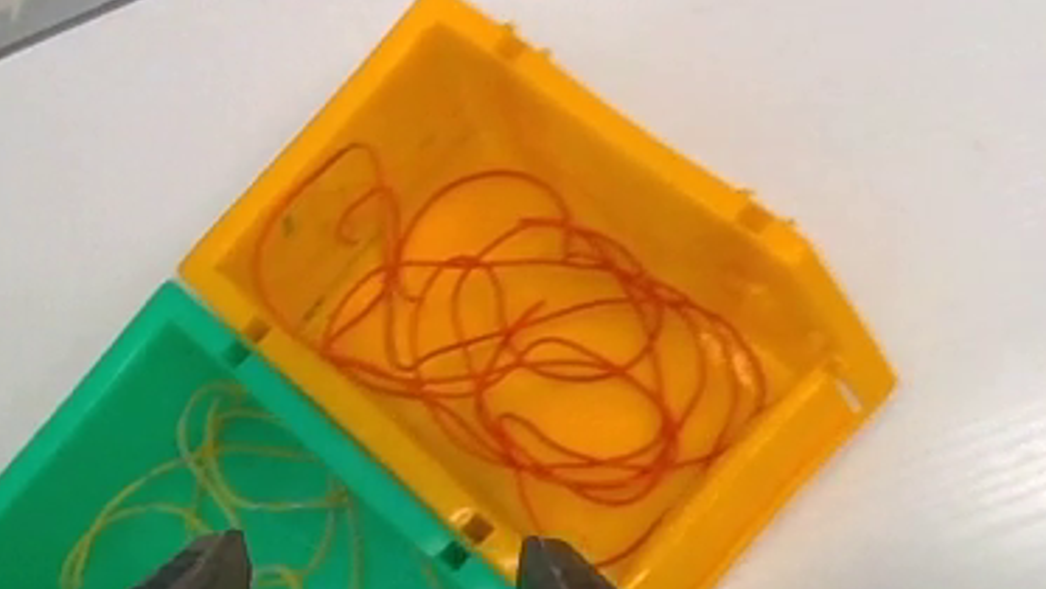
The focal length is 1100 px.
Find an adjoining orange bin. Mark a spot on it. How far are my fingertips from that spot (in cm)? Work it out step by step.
Where the fingertips would meet: at (379, 553), depth ≈ 14.9 cm
Adjoining orange bin: at (556, 321), depth ≈ 37.7 cm
Ahead = object depth − fingertip depth = 37.7 − 14.9 = 22.8 cm
Right of the fingertips ≈ 5.2 cm
Down from the fingertips ≈ -5.5 cm
Distance = √(ahead² + right² + down²) = √(22.8² + 5.2² + (-5.5)²) = 24.0 cm
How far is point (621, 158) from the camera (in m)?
0.31
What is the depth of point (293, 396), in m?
0.32
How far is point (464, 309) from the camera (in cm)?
38.5
